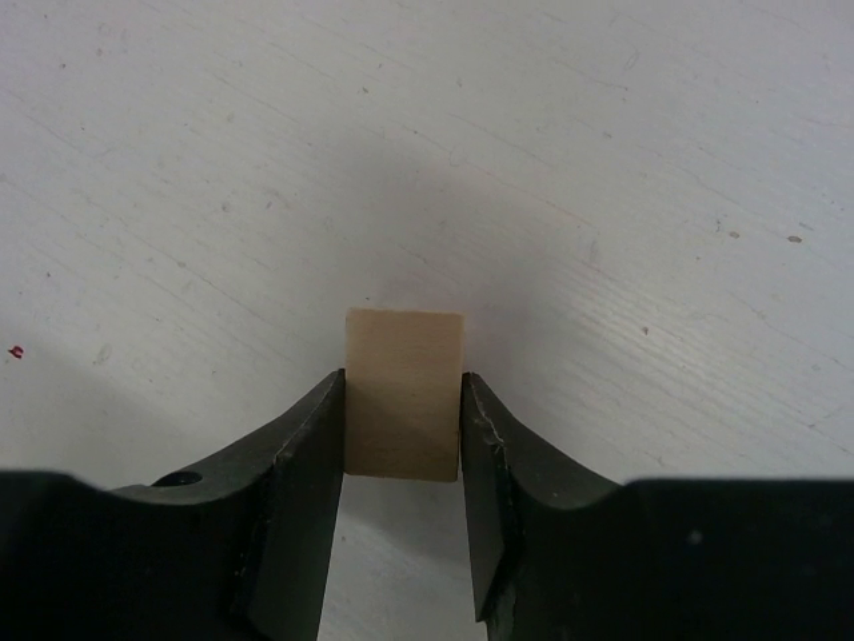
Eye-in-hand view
The longest measurement of the stiff tan wooden block is around 0.043 metres.
Width-wise, the stiff tan wooden block comes in at 0.029 metres.
The stiff tan wooden block appears at a camera distance of 0.132 metres.
